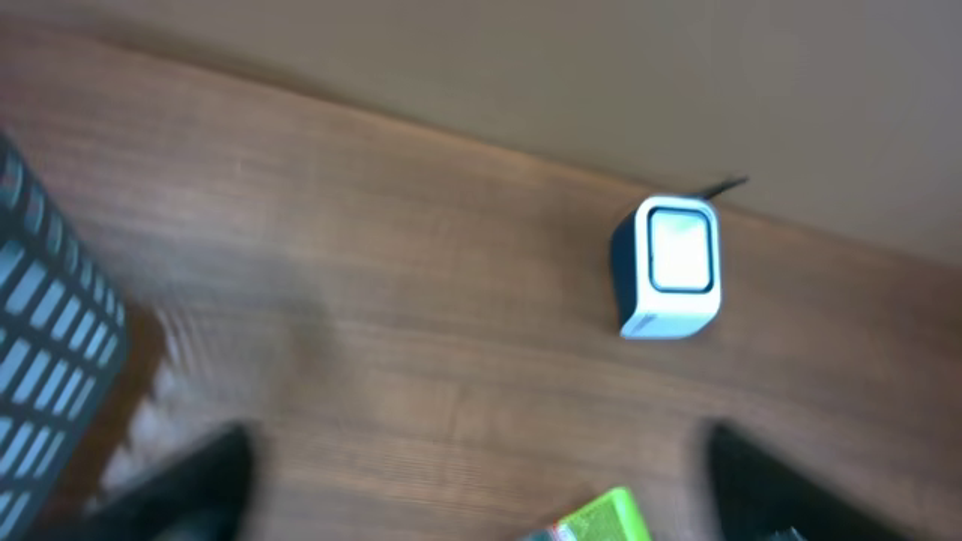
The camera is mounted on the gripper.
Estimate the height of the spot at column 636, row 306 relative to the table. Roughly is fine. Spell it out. fifty-two millimetres
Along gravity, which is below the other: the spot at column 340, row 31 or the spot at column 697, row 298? the spot at column 697, row 298
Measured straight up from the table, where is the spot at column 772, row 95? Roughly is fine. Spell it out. one hundred sixty-three millimetres
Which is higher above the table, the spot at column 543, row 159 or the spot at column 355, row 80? the spot at column 355, row 80
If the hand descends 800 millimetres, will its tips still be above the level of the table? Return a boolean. false
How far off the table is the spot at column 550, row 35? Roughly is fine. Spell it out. one hundred fifty-five millimetres
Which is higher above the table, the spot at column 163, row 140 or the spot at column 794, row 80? the spot at column 794, row 80
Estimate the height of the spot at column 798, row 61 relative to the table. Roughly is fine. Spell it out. two hundred one millimetres
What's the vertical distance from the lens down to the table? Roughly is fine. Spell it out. four hundred twenty-nine millimetres
